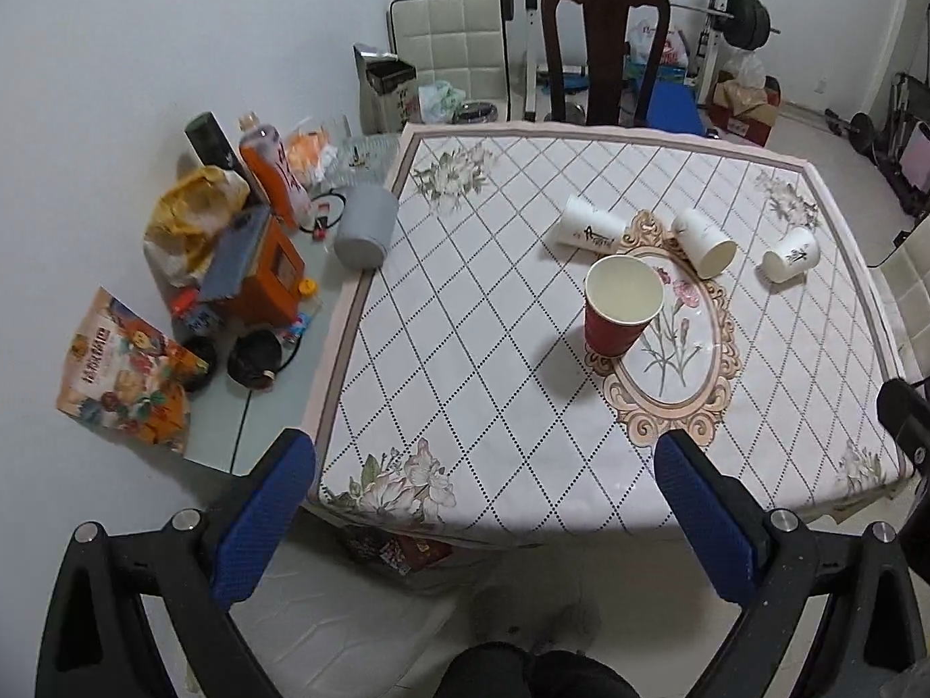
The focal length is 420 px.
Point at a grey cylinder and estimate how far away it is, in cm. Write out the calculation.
Position in the image: (364, 234)
Opposite edges: (339, 222), (393, 231)
Apparent size = √((393 - 339)² + (231 - 222)²) = 55 px
Real size ≈ 7.9 cm
Depth = focal length · real size / apparent size = 420 · 7.9 / 55 = 60.3 cm
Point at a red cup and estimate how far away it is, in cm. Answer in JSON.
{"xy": [623, 289], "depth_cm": 43.3}
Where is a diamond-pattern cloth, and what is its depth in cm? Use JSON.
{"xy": [469, 344], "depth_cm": 52.7}
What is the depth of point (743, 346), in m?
0.485
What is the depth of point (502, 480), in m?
0.431
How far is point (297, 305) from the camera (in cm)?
58.2
